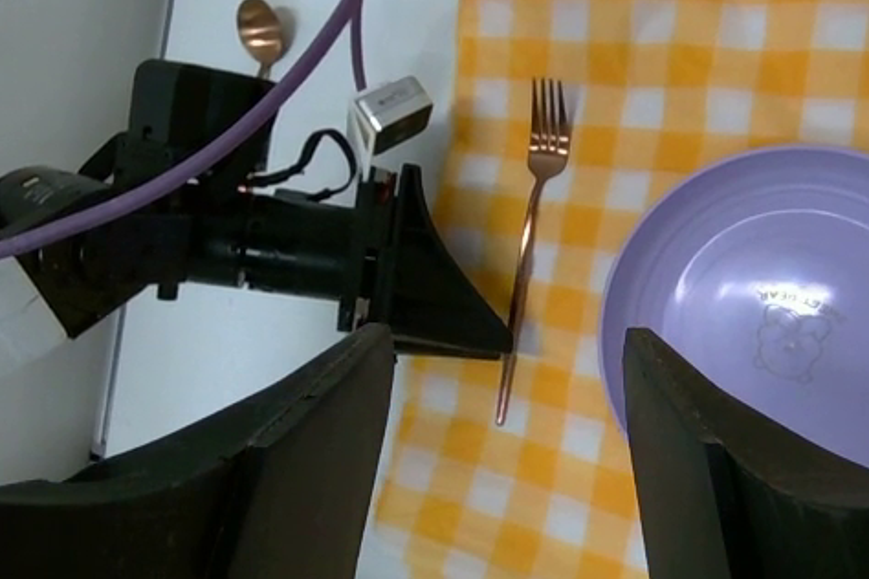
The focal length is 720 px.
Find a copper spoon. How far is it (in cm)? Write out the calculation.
Position in the image: (261, 28)
Edges: (244, 0), (277, 59)
Span in pixels = √((277 − 244)² + (59 − 0)²) = 68 px
Physical span ≈ 5.2 cm
Depth = focal length × physical span ÷ span in pixels = 720 × 5.2 ÷ 68 = 55.1 cm
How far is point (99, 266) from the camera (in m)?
0.328
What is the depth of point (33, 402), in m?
0.646
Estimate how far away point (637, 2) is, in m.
0.422
